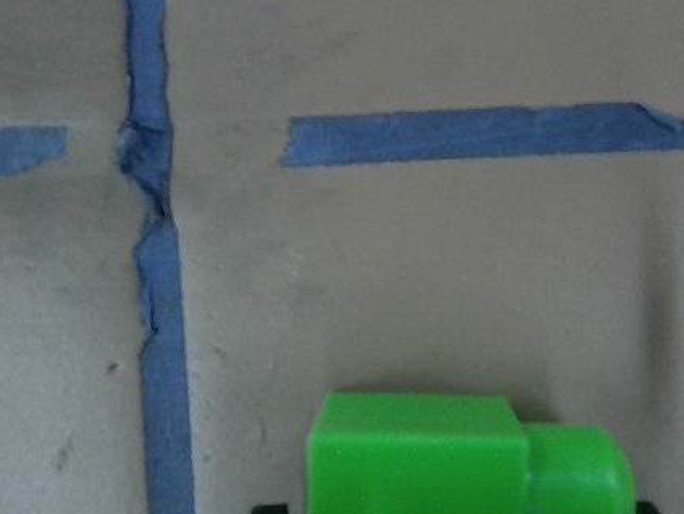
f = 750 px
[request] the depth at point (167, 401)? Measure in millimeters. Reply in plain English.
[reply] Point (167, 401) appears at a camera distance of 163 mm.
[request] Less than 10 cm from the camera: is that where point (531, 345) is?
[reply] No
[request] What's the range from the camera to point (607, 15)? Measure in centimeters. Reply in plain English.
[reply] From the viewpoint of this photo, point (607, 15) is 14.9 cm away.
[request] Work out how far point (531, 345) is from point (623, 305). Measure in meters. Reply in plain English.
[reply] The vector from point (531, 345) to point (623, 305) has a length of 0.021 m.
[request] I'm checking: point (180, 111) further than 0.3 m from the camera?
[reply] No
